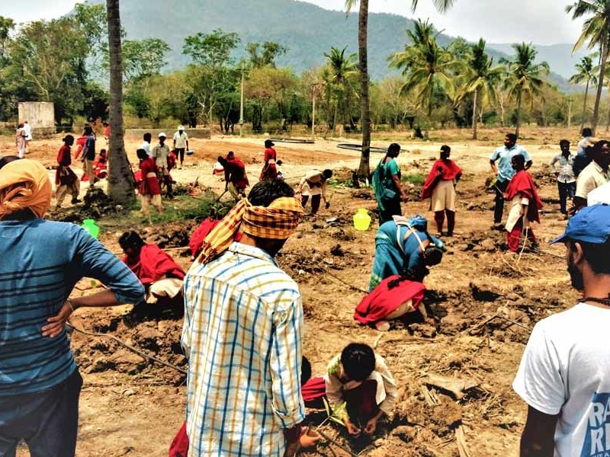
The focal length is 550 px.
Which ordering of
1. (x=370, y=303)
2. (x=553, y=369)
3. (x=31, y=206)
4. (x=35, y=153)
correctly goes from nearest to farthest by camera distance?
(x=553, y=369) → (x=31, y=206) → (x=370, y=303) → (x=35, y=153)

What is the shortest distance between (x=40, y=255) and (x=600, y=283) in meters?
2.02

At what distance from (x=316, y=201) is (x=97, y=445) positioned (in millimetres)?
7541

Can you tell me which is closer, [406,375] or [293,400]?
[293,400]

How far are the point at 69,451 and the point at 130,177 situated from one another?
9.39 m

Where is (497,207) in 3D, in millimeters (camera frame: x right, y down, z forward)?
(3416, -373, 9719)

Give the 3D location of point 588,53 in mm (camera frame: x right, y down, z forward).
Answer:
(23253, -14369, 45045)

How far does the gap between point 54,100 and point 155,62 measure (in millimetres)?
13101

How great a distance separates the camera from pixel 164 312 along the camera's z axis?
5609 mm

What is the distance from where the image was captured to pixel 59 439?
2239 mm

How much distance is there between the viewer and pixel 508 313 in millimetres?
5735

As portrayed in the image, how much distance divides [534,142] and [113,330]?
105 feet

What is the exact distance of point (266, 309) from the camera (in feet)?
6.03

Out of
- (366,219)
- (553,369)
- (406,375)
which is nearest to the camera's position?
(553,369)

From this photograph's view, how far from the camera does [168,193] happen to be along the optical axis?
1253cm

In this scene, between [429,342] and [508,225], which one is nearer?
[429,342]

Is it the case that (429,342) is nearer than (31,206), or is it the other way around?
(31,206)

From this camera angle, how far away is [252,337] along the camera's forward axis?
1890mm

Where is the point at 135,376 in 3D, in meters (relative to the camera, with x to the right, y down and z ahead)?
(-1.42, 1.24, 4.55)

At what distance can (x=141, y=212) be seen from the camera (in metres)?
10.6

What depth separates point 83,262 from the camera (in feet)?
7.21

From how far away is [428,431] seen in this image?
3699mm

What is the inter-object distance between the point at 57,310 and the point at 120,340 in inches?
114
